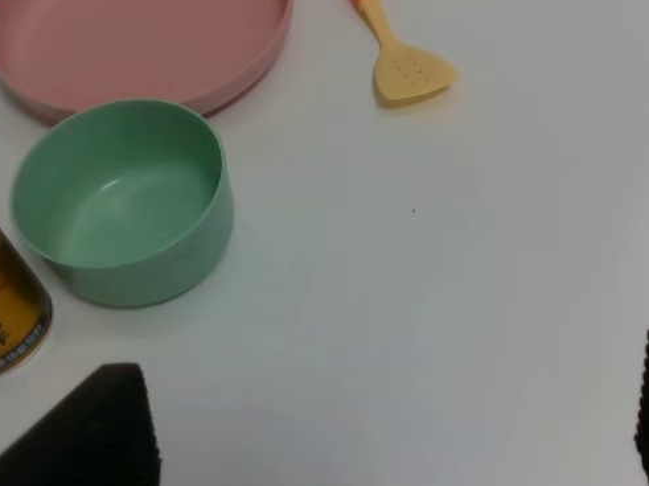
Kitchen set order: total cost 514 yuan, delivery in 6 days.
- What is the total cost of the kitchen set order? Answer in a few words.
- 514 yuan
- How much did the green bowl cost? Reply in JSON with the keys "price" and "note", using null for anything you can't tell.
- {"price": null, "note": "The photo doesn't show what the bowl cost."}
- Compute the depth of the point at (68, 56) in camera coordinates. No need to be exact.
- ~22 inches
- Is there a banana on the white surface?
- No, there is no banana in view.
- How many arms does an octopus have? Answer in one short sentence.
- An octopus has eight arms.
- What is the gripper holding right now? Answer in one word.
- Nothing
